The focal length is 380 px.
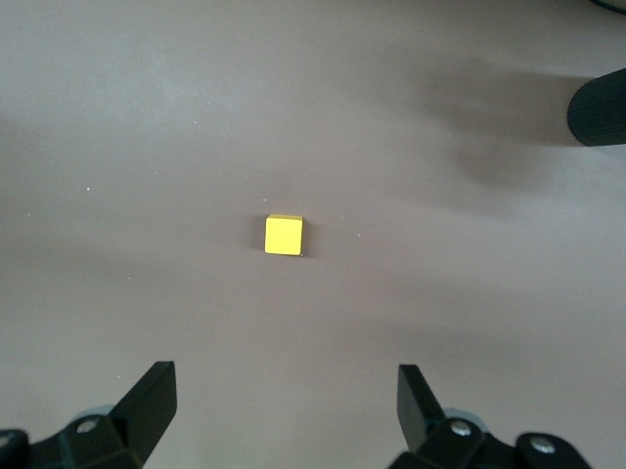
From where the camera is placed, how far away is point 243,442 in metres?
0.639

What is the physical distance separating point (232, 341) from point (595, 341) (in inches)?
22.99

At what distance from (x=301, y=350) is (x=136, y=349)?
26.9 centimetres

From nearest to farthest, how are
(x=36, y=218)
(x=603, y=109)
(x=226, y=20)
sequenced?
(x=603, y=109) < (x=226, y=20) < (x=36, y=218)

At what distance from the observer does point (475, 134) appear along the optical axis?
1.810 feet

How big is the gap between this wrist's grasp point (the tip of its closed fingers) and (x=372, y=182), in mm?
435

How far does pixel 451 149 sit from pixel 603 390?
47.2 centimetres

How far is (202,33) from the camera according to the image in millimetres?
532

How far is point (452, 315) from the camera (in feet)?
1.960

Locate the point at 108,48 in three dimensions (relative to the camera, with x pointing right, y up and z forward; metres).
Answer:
(-0.297, 0.269, 0.537)

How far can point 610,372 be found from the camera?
0.612m

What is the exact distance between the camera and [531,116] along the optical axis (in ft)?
1.794

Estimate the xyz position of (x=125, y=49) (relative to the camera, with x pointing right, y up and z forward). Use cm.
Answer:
(-27.2, 26.8, 53.7)

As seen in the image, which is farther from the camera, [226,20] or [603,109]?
[226,20]

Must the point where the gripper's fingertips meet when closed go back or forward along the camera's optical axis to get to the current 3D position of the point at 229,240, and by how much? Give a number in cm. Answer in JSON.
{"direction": "forward", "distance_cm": 41.7}

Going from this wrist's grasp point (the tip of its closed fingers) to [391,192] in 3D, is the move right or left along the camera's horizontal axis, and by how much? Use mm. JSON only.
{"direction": "right", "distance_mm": 125}

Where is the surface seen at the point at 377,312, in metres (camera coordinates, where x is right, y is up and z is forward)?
(0.097, -0.120, 0.598)

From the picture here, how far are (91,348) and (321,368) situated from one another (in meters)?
0.377

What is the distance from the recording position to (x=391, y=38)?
0.531m

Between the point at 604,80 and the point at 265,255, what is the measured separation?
0.513 meters

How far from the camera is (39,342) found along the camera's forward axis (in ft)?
2.005

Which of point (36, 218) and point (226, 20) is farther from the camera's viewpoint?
point (36, 218)

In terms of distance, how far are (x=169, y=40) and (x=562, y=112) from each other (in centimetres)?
57.6

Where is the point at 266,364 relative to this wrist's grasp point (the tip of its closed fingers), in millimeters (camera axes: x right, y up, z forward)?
(-69, -150, 451)

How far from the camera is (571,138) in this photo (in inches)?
21.71

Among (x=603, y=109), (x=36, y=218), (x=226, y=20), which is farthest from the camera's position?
(x=36, y=218)

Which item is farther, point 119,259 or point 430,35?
point 119,259
